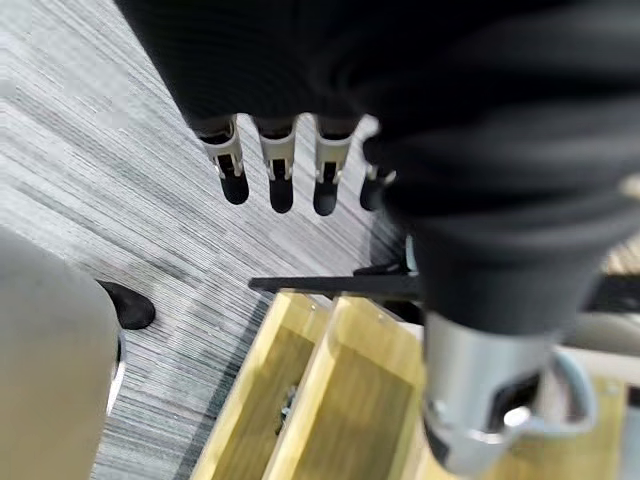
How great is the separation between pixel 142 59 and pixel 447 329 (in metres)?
0.707

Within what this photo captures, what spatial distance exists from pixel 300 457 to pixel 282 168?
0.361m

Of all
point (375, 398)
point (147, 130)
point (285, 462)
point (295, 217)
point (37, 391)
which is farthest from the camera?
point (295, 217)

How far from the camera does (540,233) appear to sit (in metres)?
0.049

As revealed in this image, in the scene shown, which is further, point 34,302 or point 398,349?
point 398,349

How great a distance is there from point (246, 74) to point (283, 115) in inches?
0.76

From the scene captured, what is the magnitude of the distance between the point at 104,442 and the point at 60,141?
0.483 m

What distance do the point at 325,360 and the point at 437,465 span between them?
167mm

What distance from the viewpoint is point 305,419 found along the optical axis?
0.389 m

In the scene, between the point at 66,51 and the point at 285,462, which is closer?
the point at 285,462

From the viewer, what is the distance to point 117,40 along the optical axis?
0.532 m

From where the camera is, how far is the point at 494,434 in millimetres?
88

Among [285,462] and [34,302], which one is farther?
[285,462]

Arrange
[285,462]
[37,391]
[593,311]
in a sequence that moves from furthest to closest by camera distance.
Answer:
1. [285,462]
2. [593,311]
3. [37,391]

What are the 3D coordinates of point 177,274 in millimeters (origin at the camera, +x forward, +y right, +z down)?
(571, -277, 28)

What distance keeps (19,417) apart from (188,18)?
16.6 cm

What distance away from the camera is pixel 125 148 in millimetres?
536

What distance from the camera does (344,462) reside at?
408mm

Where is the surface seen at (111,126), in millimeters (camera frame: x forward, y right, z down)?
(525, -367, -224)

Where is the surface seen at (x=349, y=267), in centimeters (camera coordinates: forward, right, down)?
(80.4, 5.5, 2.2)

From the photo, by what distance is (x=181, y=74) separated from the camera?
6.8 cm

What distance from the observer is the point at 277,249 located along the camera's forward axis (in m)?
0.688

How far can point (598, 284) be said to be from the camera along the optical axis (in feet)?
0.684
